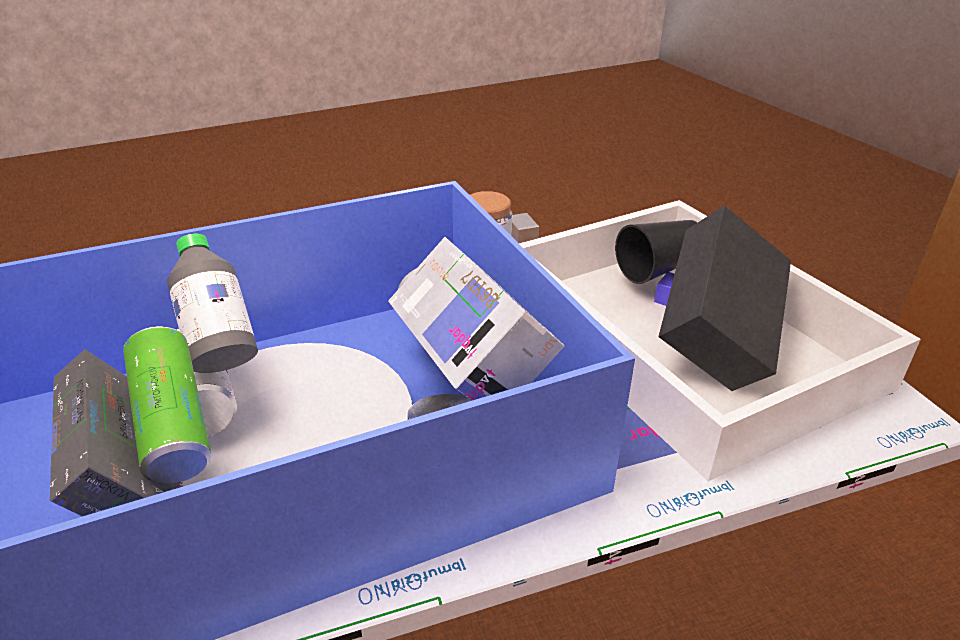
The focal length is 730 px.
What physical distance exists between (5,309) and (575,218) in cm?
267.6

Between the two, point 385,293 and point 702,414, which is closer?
point 702,414

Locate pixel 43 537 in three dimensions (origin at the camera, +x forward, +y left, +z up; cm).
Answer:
(47.8, 28.5, -14.2)

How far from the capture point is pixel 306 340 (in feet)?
3.06

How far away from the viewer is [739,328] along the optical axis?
80.4 centimetres

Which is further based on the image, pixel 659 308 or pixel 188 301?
pixel 659 308

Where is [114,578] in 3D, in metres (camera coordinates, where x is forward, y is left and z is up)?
(0.522, 0.260, -0.184)

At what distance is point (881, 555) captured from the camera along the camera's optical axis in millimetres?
1796

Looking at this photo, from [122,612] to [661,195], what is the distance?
321.6cm

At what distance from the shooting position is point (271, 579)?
0.59 meters

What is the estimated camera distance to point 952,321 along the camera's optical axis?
6.657 ft

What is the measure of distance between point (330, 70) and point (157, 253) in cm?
376.0

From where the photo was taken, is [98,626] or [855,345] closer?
[98,626]

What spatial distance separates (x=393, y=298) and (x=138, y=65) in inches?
146.55

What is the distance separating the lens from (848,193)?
11.427ft

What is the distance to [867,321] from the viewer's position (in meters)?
0.86

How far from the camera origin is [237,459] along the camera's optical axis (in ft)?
2.48
